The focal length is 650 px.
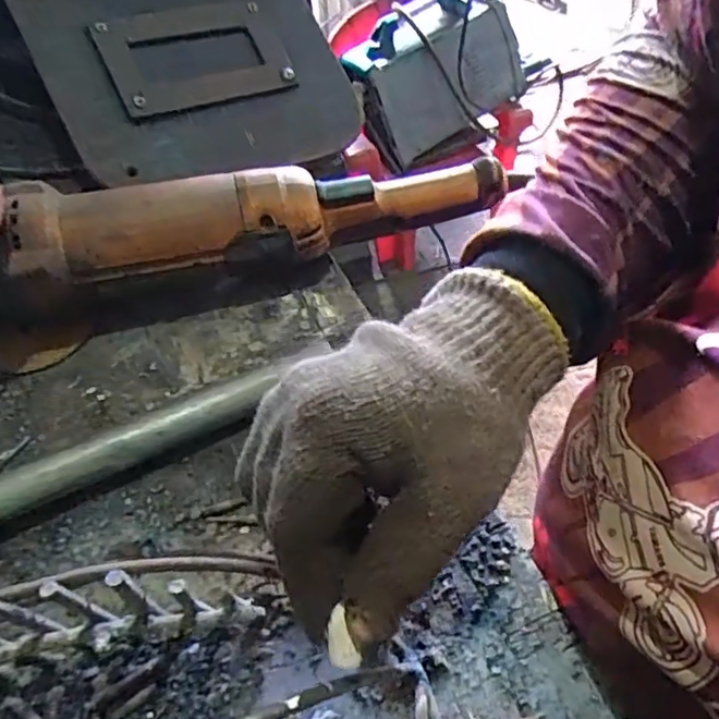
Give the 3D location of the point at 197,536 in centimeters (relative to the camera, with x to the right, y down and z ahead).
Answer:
(-8.1, 9.0, 34.7)

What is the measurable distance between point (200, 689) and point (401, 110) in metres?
1.31

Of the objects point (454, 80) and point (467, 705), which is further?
point (454, 80)

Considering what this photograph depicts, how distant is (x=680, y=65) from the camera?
0.28 meters

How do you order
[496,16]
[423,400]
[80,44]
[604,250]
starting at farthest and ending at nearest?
[496,16], [80,44], [604,250], [423,400]

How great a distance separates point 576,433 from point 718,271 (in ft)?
0.32

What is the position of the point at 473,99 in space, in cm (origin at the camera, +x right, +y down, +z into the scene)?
(26.5, -60.4, 146.3)

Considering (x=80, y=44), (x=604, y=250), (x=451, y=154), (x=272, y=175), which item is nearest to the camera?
(x=604, y=250)

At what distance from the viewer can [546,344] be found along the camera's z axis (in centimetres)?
24.7

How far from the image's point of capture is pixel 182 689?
304 millimetres

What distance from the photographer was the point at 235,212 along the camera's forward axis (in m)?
0.39

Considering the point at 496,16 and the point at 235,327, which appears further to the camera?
the point at 496,16

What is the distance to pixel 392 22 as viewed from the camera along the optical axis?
53.00 inches

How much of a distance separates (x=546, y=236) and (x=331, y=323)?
189mm

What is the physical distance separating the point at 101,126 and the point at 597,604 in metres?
0.42

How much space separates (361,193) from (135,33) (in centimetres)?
22.1

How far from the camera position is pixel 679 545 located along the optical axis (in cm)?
22.3

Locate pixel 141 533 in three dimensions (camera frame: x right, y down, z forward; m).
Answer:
(-0.111, 0.088, 0.351)

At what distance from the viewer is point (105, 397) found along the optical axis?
0.40m

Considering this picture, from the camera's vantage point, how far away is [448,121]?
1.48m

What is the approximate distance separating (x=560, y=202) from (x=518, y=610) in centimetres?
18.9

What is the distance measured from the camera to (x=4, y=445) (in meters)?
0.39

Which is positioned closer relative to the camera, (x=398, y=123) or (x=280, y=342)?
(x=280, y=342)
